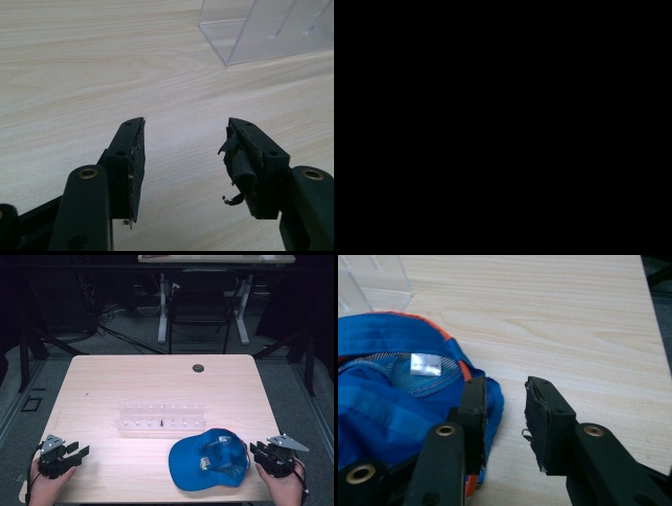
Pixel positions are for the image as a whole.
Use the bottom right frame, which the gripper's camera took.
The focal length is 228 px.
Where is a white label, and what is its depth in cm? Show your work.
Pixel: (425, 365)
Endpoints: (410, 364), (441, 364)
Size in pixels = 441 - 410 = 31 px
True size ≈ 2.5 cm
Distance = focal length · true size / size in pixels = 228 · 2.5 / 31 = 18.4 cm
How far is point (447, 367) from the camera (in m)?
0.19
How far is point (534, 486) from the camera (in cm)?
14.5
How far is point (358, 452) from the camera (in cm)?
11.5
